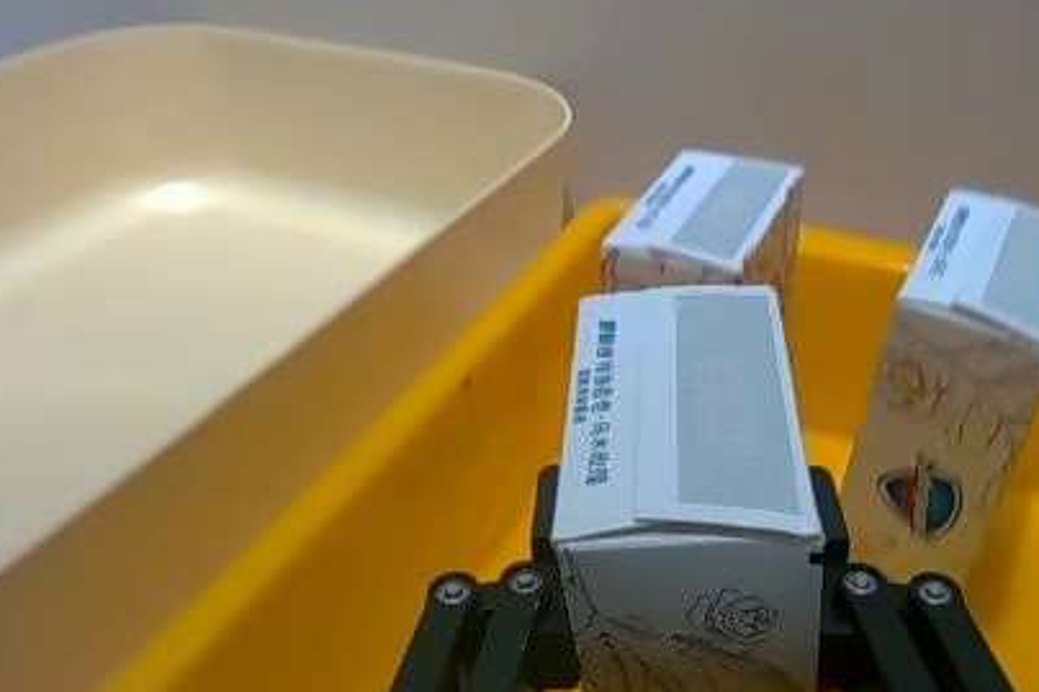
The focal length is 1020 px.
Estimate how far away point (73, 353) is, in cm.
37.5
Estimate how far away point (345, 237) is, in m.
0.448
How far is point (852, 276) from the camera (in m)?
0.300
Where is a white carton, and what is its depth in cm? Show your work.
Pixel: (685, 526)
Opposite edges: (555, 503), (810, 497)
Size in the image = √((810 − 555)² + (503 − 497)²) = 255 px
Actual size ≈ 3.6 cm
Distance from the camera = focal length × actual size ÷ size in the image = 1020 × 3.6 ÷ 255 = 14.4 cm
